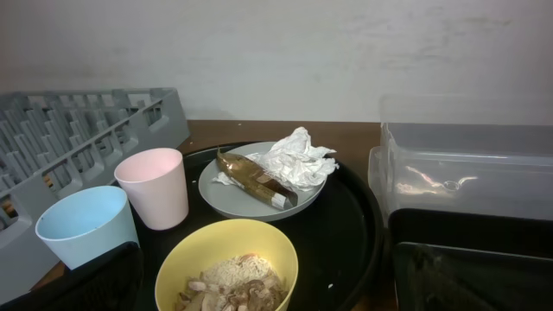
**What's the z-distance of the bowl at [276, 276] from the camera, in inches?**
10.8 inches.

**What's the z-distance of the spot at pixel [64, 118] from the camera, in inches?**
24.8 inches.

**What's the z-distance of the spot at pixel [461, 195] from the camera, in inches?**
11.3 inches.

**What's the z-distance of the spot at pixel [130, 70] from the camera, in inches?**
26.4 inches.

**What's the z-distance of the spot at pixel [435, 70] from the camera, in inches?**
20.7 inches.

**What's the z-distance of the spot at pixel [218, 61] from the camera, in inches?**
24.0 inches.

